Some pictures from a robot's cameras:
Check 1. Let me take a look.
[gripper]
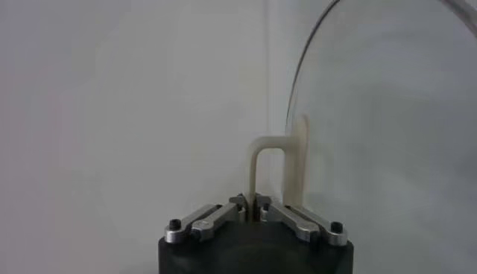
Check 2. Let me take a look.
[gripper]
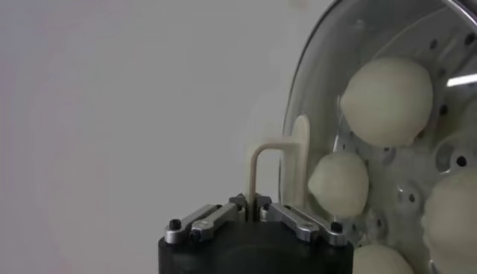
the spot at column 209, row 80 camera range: 49 centimeters
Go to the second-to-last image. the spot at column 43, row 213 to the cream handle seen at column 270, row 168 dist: 55 centimeters
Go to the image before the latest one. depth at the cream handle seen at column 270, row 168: 60 centimeters
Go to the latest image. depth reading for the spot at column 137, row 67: 47 centimeters
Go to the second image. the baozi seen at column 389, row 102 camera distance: 19 centimeters
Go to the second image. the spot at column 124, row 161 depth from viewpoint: 48 centimeters
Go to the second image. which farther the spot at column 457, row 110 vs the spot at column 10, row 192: the spot at column 10, row 192
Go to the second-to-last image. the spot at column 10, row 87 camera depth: 47 centimeters
